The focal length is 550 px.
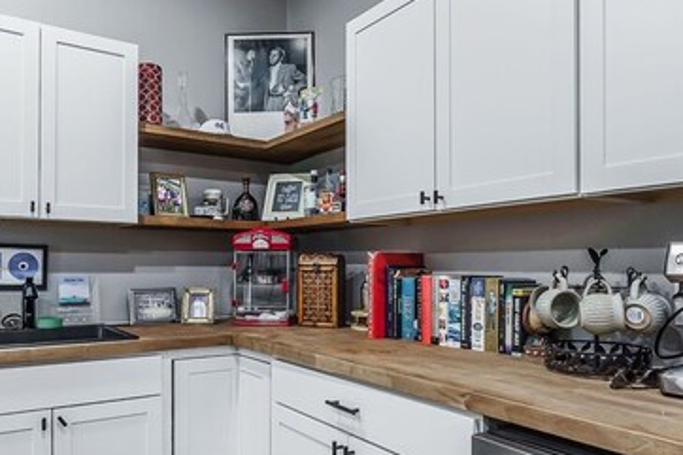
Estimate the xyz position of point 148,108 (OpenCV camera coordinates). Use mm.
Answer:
(-919, -555, 2575)

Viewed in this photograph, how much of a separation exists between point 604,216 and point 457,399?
0.84 m

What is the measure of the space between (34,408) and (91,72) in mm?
1413

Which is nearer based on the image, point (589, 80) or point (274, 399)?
point (589, 80)

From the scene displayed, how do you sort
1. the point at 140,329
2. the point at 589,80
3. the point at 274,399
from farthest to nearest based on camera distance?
the point at 140,329 → the point at 274,399 → the point at 589,80

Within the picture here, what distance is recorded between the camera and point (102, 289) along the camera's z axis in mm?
2604

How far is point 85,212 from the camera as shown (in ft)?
7.56

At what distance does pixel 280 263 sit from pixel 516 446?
181 centimetres

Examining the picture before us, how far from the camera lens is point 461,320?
6.45 feet

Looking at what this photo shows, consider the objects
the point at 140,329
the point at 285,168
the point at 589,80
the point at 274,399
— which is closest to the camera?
the point at 589,80

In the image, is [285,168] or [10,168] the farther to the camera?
[285,168]

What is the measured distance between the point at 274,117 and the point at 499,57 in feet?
5.01

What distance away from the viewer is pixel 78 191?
90.2 inches

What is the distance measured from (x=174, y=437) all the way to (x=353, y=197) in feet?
3.92

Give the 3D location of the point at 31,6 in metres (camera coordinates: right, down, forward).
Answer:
(-1.47, -1.03, 2.56)

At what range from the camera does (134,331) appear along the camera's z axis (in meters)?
2.37

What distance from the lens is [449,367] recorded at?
157 centimetres

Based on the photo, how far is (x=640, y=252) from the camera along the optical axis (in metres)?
1.67

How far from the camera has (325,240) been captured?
3.00 meters

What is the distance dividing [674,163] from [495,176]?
49 centimetres

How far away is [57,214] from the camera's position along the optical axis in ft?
7.33

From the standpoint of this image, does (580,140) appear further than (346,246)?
No

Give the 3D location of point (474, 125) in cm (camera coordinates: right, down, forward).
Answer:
(41, -31, 179)
